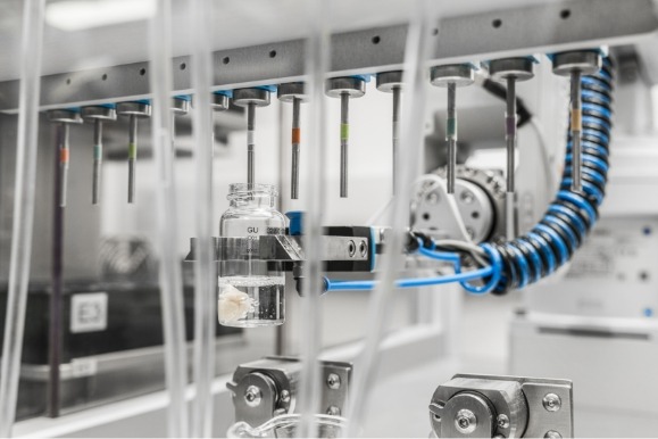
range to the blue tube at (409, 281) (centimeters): 63.8
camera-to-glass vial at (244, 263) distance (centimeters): 59.0
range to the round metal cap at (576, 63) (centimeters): 55.4
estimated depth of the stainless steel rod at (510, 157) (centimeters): 60.3
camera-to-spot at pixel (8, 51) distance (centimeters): 63.3
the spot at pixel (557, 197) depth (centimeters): 76.9
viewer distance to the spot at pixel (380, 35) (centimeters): 57.3
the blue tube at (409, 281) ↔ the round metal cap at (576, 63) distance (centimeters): 16.6
